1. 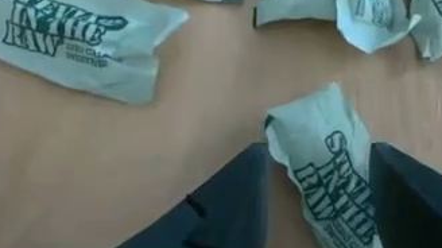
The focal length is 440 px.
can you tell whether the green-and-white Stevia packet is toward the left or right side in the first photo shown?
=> Left.
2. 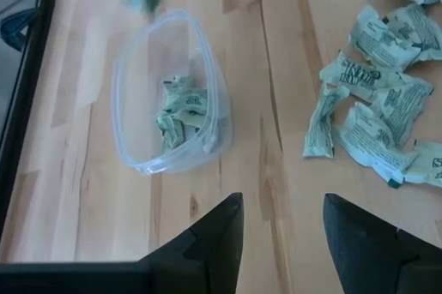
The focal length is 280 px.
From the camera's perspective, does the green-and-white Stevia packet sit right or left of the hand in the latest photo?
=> Right.
